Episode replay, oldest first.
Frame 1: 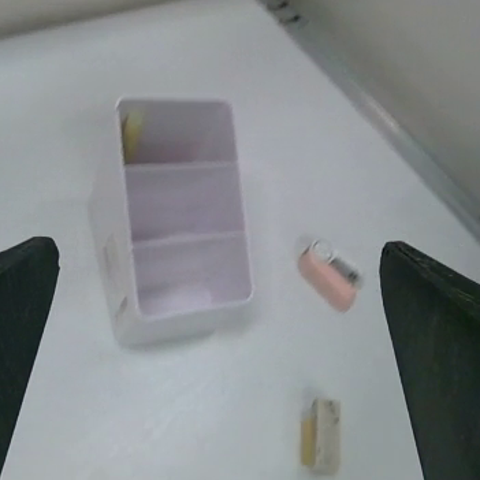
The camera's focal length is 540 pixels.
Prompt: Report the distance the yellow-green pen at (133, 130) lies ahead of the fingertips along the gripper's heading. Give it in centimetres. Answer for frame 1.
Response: It's 21.0 cm.

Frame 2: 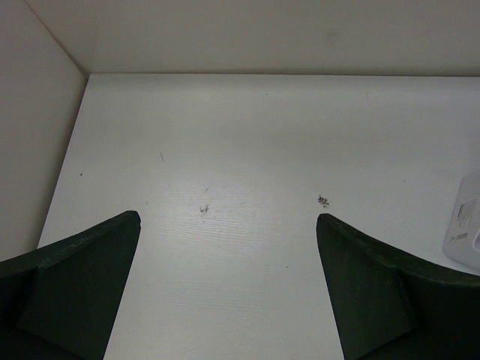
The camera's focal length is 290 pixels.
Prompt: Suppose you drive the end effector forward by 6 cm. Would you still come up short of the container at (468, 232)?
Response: yep

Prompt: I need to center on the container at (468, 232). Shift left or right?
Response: From what I can see, right.

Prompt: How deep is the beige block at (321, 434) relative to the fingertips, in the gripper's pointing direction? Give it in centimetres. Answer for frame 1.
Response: Roughly 3.6 cm.

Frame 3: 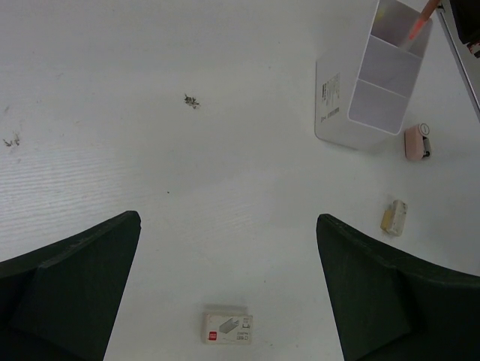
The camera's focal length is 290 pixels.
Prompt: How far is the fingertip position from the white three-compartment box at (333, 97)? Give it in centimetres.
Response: Around 32.7 cm, I'd say.

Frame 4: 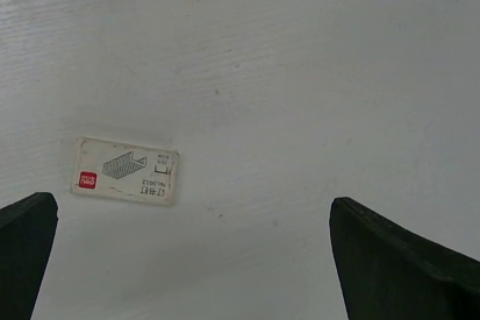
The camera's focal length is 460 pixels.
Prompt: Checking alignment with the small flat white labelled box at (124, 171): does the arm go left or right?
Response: Left, judging by the image.

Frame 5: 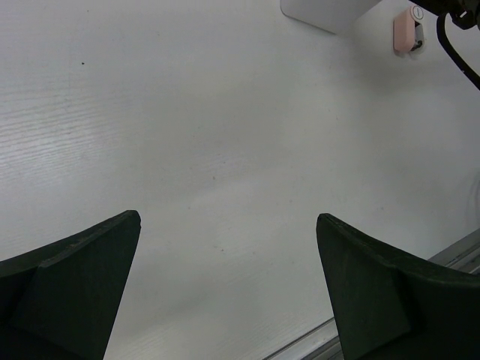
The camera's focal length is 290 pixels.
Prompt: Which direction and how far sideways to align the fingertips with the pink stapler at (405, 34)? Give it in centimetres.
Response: Looks like 24.2 cm to the right.

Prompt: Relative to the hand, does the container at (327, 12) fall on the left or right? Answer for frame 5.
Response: Pretty sure it's right.

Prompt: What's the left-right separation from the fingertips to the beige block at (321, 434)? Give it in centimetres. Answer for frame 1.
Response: 7.4 cm to the right.

